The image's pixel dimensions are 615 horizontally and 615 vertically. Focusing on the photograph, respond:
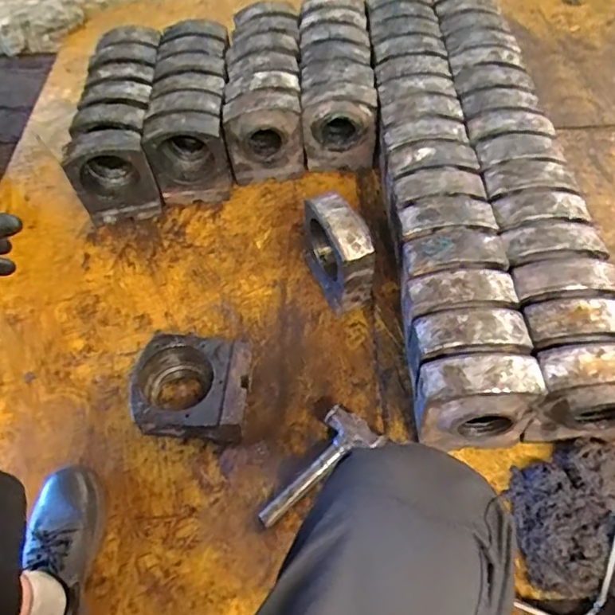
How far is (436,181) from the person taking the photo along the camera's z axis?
2.971 ft

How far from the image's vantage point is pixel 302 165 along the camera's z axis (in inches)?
44.02

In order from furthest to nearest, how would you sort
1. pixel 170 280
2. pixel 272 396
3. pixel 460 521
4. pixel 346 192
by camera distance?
1. pixel 346 192
2. pixel 170 280
3. pixel 272 396
4. pixel 460 521

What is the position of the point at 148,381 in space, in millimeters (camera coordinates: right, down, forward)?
(-264, 122, 880)

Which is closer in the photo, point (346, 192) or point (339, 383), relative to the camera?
point (339, 383)

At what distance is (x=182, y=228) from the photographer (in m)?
1.070

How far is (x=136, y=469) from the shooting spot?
856 millimetres

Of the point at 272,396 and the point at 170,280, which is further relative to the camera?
the point at 170,280

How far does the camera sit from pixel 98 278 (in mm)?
1012

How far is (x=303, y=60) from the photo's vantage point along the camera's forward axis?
106.7cm

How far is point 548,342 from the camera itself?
75.5 centimetres

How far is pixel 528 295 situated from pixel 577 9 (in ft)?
3.846

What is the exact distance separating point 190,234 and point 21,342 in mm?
371

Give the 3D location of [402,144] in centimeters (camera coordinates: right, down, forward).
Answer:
(17.5, -29.9, 97.1)

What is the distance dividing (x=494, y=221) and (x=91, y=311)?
742 millimetres

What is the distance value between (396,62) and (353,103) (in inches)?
5.30

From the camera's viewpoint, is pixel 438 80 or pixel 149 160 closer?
pixel 149 160

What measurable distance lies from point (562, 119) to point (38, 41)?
3.589 ft

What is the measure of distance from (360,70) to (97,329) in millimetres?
732

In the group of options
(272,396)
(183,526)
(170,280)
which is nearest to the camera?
(183,526)

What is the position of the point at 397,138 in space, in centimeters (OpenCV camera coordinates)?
(16.8, -31.5, 98.4)

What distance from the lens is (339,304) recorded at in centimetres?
98.0

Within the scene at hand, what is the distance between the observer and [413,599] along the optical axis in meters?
0.300
